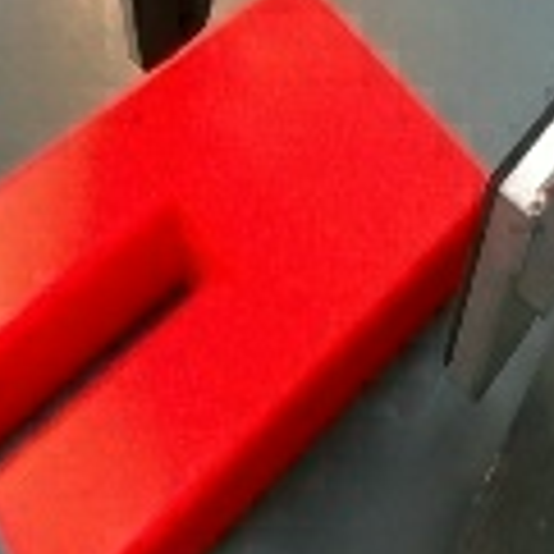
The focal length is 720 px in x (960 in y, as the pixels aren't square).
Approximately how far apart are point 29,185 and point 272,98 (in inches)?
1.98

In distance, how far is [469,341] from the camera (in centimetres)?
13.3

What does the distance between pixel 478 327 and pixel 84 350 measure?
76 millimetres

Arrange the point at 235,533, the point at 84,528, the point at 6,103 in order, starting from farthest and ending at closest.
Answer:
the point at 6,103
the point at 235,533
the point at 84,528

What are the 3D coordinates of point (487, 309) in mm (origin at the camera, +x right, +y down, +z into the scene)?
(38, 4, 128)

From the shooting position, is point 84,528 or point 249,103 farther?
point 249,103

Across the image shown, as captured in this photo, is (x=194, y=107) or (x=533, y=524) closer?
(x=533, y=524)

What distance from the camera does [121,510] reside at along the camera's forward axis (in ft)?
0.369

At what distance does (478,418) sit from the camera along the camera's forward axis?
145 millimetres

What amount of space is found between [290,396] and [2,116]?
0.101 meters

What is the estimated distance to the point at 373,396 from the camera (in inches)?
5.77

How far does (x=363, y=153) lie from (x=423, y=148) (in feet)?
0.039

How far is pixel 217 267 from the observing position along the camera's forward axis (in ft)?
0.433

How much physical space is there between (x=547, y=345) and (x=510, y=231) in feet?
0.143

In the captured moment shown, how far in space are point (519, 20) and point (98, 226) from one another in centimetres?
12.3

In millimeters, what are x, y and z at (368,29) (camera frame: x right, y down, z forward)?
(24, -49, 191)

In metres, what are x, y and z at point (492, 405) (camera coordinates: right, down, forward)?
(0.044, 0.020, 0.146)

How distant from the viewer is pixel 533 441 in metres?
0.128

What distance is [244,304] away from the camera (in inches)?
5.04

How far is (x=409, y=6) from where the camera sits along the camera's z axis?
0.638ft

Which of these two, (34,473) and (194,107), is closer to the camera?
(34,473)

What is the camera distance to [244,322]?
12.7cm

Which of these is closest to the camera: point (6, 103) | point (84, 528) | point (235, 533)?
point (84, 528)
